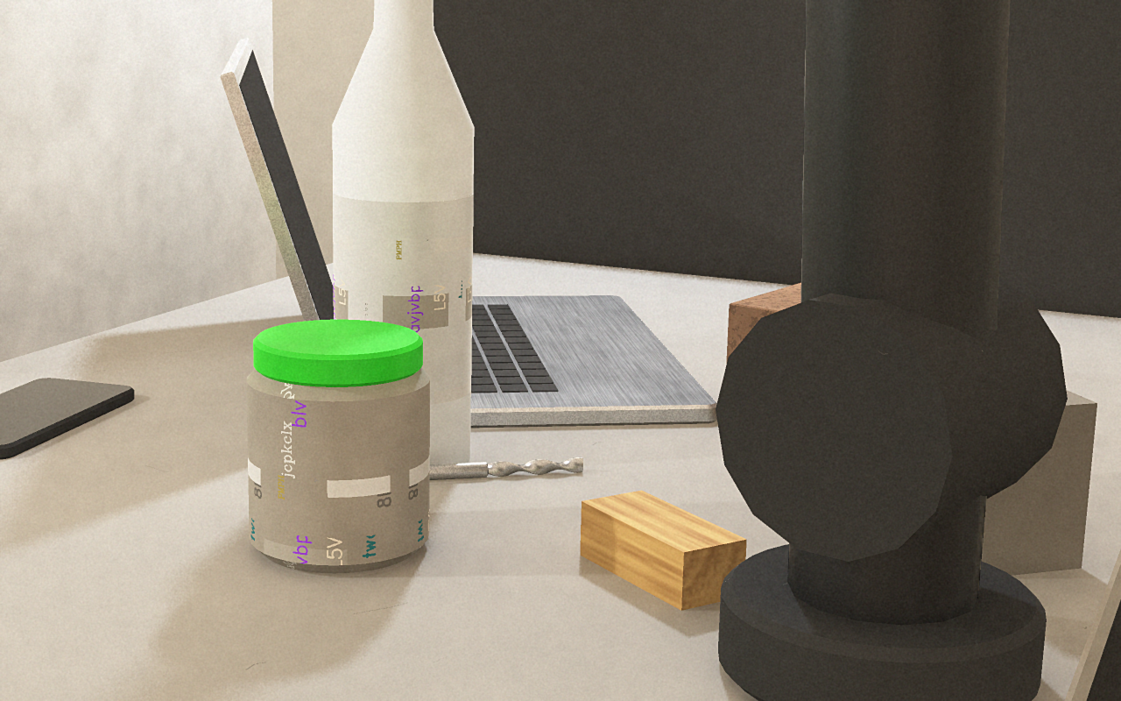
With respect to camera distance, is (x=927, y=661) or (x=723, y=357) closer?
(x=927, y=661)

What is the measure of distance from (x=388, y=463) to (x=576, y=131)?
0.814 metres

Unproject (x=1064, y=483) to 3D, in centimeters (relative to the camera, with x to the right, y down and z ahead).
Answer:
(23.5, 6.2, 81.1)

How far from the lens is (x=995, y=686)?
645 millimetres

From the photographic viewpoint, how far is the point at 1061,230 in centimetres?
140.4

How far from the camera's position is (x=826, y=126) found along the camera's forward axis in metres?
0.635

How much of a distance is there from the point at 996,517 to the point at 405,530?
0.273 metres

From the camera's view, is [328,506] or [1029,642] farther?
[328,506]

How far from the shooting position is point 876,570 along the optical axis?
0.654m

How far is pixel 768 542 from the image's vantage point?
85.0cm

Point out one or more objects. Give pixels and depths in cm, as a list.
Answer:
- laptop [512,336]: 122.5 cm

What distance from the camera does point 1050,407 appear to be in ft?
2.215

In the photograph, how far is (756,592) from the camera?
687 mm

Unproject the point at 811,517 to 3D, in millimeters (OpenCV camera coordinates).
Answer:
(93, 62, 646)

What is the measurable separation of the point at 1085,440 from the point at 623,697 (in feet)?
0.904

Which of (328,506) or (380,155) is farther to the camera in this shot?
(380,155)

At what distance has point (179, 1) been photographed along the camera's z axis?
5.064ft

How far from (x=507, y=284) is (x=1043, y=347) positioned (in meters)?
0.837
